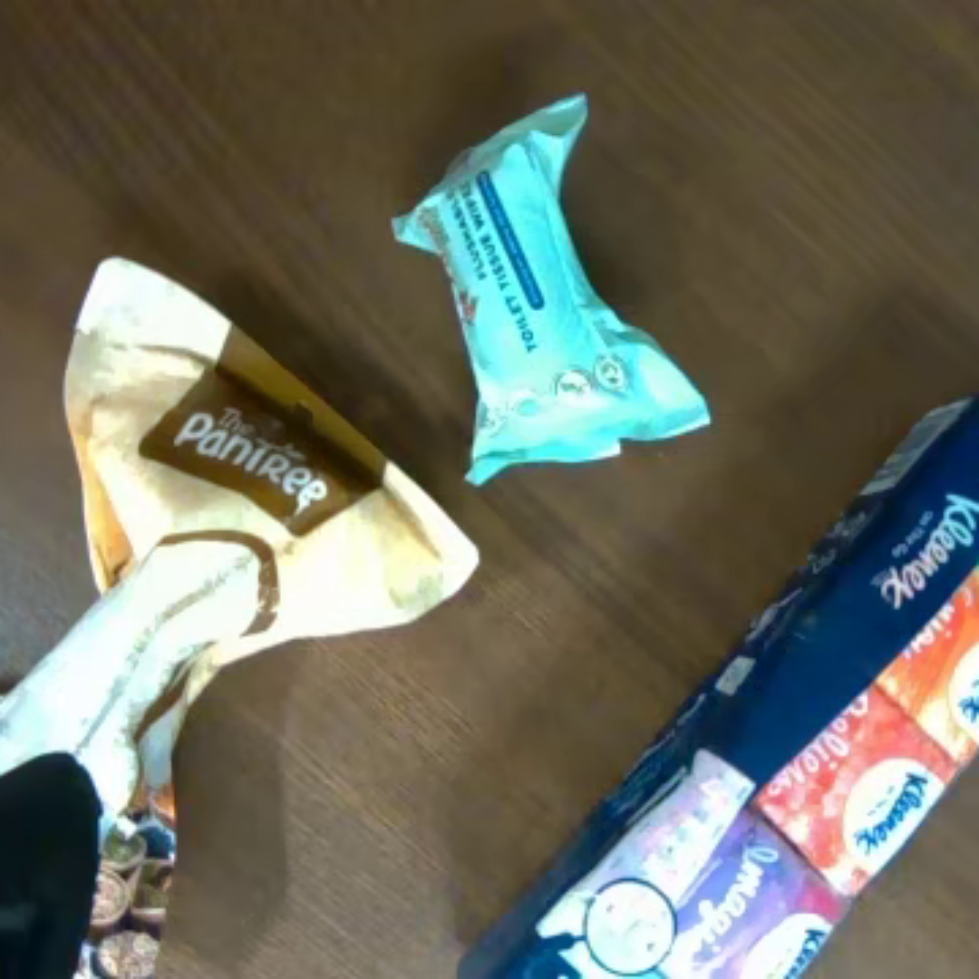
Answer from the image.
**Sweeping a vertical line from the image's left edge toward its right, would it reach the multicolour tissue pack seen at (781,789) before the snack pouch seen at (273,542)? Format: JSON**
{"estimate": "no"}

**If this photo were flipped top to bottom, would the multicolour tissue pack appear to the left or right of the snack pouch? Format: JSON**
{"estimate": "right"}

